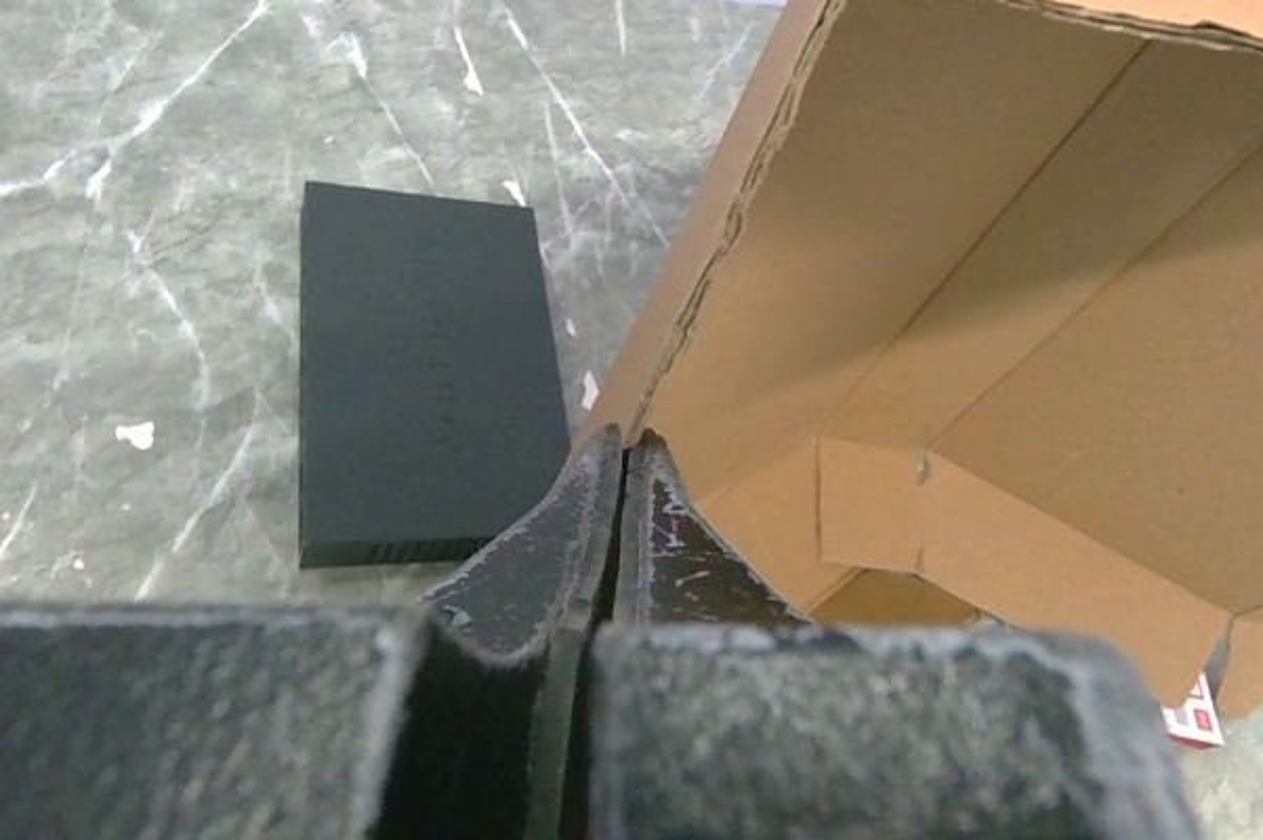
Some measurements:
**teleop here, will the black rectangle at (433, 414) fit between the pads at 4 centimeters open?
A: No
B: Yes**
A

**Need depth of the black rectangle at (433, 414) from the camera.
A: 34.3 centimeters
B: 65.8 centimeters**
A

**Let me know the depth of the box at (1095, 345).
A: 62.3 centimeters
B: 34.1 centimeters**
B

